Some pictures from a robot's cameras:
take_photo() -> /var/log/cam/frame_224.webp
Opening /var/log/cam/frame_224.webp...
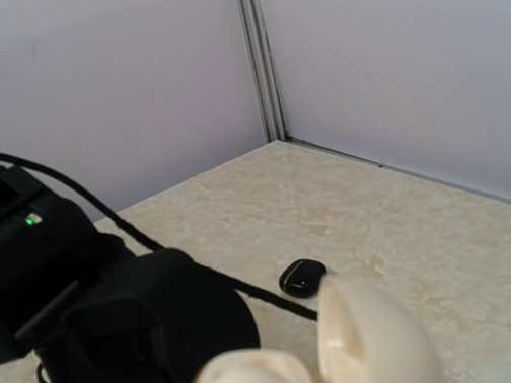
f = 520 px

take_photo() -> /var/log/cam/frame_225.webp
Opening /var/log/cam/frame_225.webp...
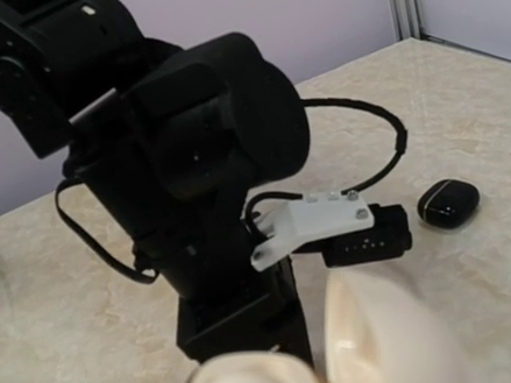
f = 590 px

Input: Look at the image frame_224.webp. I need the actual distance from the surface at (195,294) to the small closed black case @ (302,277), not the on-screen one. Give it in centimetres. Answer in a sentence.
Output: Measured point to point, the surface at (195,294) and the small closed black case @ (302,277) are 35.0 centimetres apart.
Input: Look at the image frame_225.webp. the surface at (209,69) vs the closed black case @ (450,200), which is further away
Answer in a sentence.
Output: Given the surface at (209,69) and the closed black case @ (450,200), the farther one from the lens is the closed black case @ (450,200).
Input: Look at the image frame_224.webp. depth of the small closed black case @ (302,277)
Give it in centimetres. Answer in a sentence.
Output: Along the camera's viewing axis, the small closed black case @ (302,277) is 55.2 centimetres out.
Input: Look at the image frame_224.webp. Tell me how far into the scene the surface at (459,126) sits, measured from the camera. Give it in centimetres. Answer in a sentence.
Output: The camera sees the surface at (459,126) at a depth of 70.9 centimetres.
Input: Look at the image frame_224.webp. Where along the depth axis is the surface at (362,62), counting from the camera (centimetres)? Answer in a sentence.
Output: Measured from the camera, the surface at (362,62) is 81.6 centimetres away.
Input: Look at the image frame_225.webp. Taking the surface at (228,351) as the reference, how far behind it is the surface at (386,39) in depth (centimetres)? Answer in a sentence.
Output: The additional distance from the camera to the surface at (386,39), beyond the surface at (228,351), is 65.7 centimetres.
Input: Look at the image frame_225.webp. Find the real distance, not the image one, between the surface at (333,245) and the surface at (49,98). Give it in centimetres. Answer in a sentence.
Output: Going straight from the surface at (333,245) to the surface at (49,98) covers 17.4 centimetres.
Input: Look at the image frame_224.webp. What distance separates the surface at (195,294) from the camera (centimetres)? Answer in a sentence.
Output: The distance between the lens and the surface at (195,294) is 21.4 centimetres.
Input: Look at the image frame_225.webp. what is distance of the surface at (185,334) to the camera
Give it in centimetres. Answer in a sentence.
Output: The photo places the surface at (185,334) at a depth of 32.2 centimetres.
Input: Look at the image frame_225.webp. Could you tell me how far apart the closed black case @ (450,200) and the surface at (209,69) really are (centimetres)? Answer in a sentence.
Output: The distance separating the closed black case @ (450,200) and the surface at (209,69) is roughly 31.0 centimetres.
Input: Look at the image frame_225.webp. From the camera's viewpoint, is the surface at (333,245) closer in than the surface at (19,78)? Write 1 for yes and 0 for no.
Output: 0
